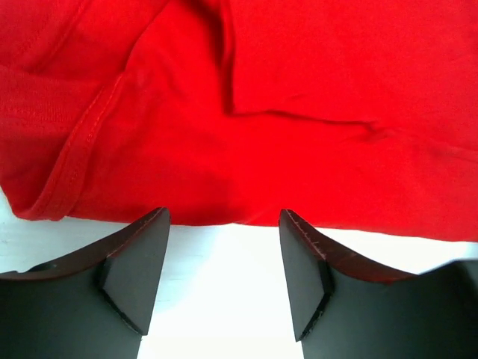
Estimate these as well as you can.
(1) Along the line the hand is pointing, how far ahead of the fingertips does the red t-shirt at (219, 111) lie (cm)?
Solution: ~6.7 centimeters.
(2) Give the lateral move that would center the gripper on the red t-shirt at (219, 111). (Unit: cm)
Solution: 0.3 centimeters to the left.
